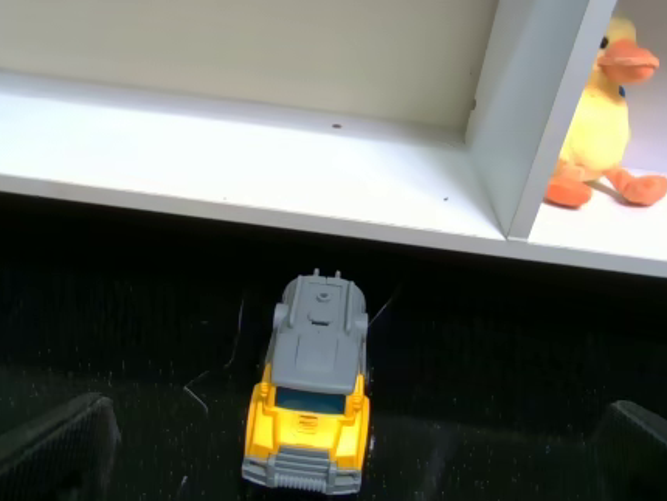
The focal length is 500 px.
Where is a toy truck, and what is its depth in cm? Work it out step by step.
Pixel: (311, 404)
Edge pixels: (299, 489), (327, 278)
Span in the image = √((327 - 299)² + (489 - 278)²) = 213 px
Physical span ≈ 10.8 cm
Distance from the camera = focal length × physical span / span in the image = 500 × 10.8 / 213 = 25.4 cm
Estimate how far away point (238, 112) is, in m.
0.42
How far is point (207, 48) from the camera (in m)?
0.43
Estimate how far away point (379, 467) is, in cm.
27.0
